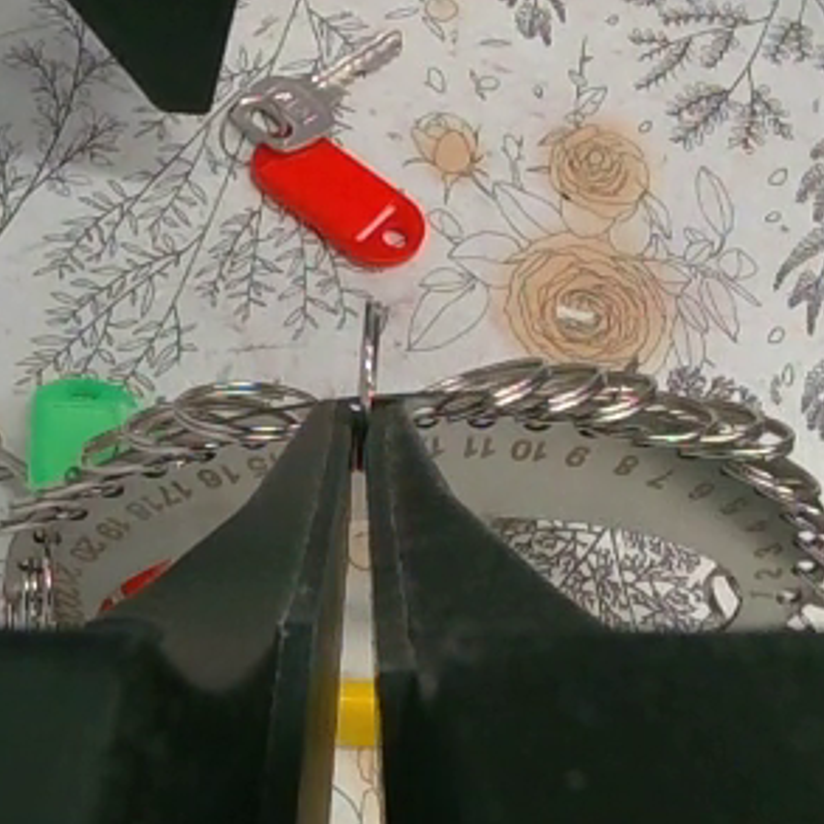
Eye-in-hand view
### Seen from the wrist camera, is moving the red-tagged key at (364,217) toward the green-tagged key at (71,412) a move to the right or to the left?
left

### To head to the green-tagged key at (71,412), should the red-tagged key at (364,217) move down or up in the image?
down

